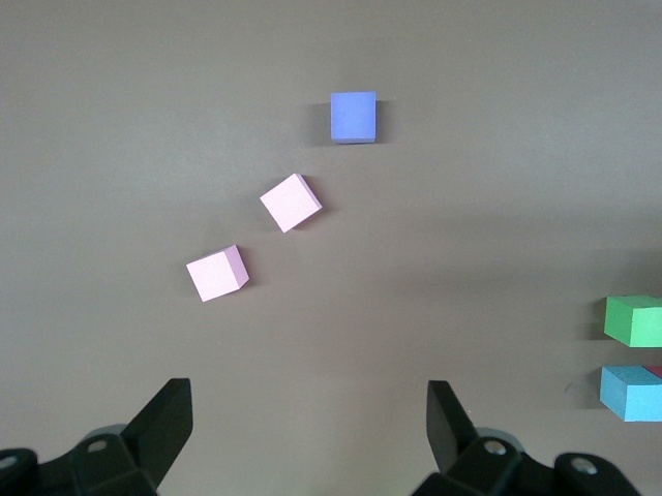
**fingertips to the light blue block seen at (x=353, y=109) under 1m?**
yes

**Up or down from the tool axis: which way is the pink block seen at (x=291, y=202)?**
up

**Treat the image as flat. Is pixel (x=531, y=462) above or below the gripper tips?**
below

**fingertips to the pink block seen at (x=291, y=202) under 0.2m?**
no

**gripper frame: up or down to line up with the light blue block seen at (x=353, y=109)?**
up

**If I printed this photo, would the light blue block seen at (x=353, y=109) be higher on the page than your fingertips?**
yes

